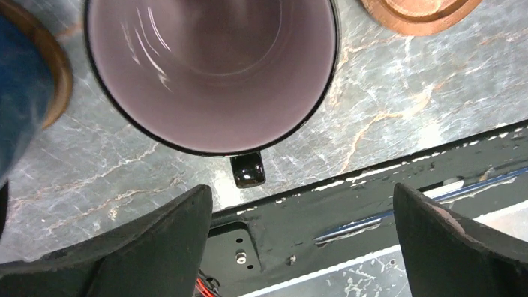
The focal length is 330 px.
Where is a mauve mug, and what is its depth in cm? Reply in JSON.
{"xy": [211, 51], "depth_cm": 19.5}
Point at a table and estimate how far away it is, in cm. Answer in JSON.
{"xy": [447, 111], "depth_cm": 28.4}
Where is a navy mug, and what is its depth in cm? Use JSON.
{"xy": [7, 96], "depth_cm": 13.8}
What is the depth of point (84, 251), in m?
0.075
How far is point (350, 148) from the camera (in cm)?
27.8
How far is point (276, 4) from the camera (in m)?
0.186
